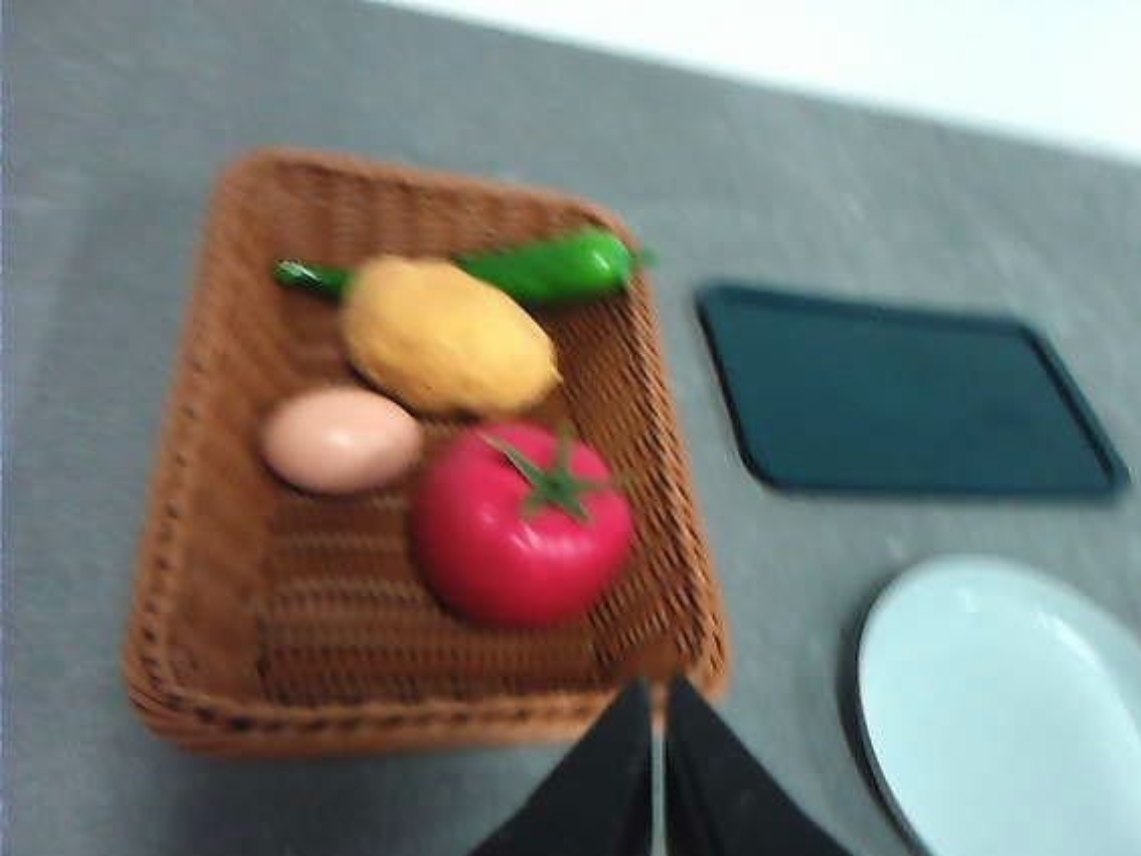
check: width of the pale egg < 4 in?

Yes

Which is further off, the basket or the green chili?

The green chili

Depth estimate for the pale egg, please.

About 14.1 in

